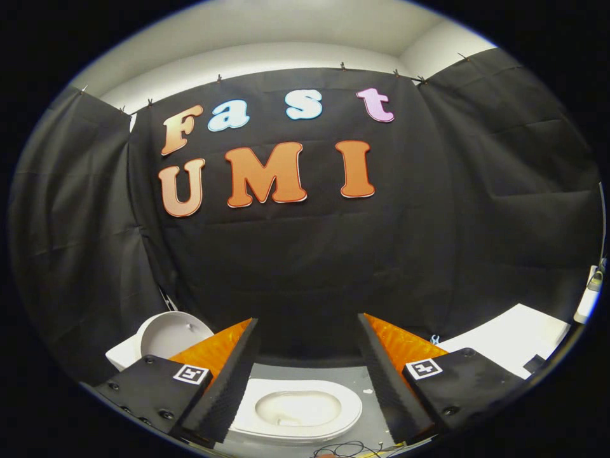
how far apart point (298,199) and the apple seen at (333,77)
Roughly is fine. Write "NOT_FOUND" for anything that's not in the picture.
NOT_FOUND
